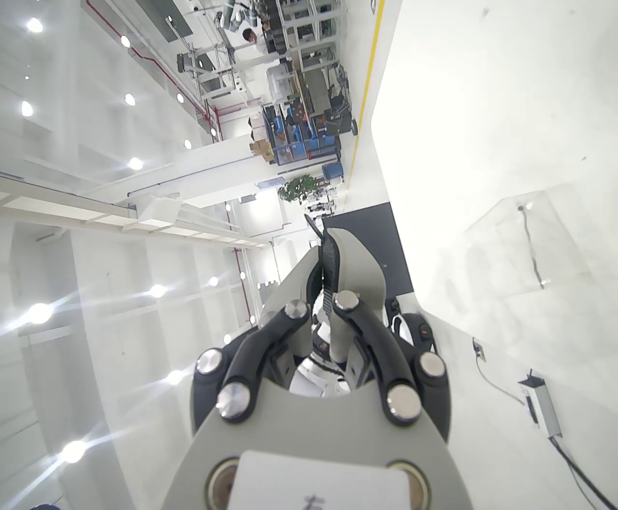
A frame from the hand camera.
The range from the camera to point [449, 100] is 33.2 centimetres.
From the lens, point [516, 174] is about 24.8 centimetres away.
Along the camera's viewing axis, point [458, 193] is 36.9 centimetres out.
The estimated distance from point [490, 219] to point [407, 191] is 29.1 centimetres.
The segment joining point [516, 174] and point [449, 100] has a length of 16.2 centimetres.
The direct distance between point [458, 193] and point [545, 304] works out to 19.5 centimetres.
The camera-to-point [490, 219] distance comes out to 30.9 centimetres.
